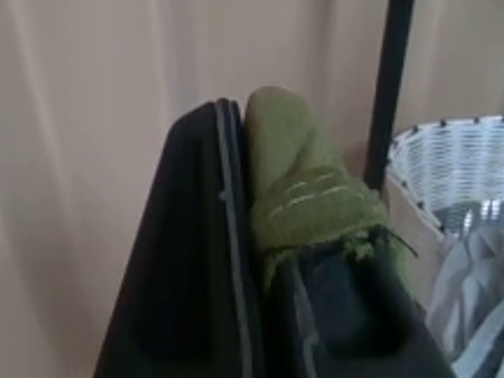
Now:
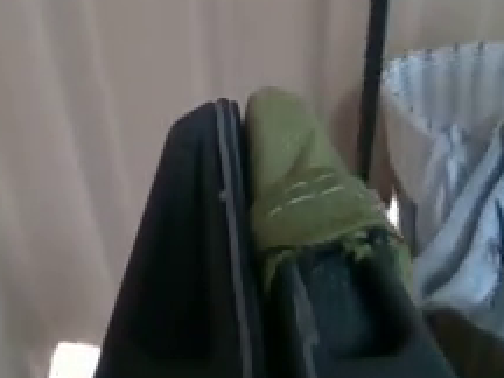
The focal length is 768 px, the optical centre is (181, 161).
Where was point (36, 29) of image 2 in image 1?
out of view
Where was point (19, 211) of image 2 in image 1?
out of view
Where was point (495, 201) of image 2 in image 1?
out of view
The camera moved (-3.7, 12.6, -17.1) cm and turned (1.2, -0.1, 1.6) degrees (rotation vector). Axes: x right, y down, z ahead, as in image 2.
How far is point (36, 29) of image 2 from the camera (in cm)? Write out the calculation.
Same point in image 1: out of view, so can't triangulate
Depth ≈ 85.1 cm
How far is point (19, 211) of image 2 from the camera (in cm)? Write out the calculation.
Same point in image 1: out of view, so can't triangulate
Depth ≈ 104.5 cm
